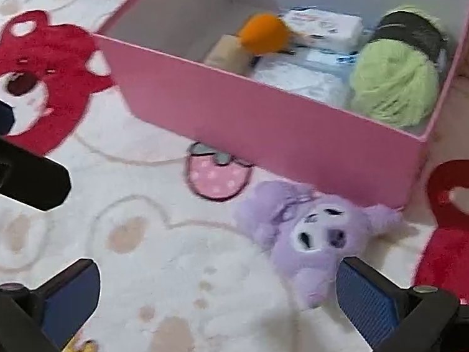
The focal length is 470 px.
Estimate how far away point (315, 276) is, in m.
0.29
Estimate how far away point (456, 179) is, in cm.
34.9
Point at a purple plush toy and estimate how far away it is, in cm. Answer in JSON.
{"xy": [315, 235], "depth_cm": 31.0}
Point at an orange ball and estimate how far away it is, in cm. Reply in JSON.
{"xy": [268, 32], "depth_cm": 41.6}
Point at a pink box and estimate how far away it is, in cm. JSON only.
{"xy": [265, 119], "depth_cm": 33.3}
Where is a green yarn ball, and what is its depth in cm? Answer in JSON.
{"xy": [395, 85], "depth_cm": 35.0}
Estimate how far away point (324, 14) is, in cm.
44.1
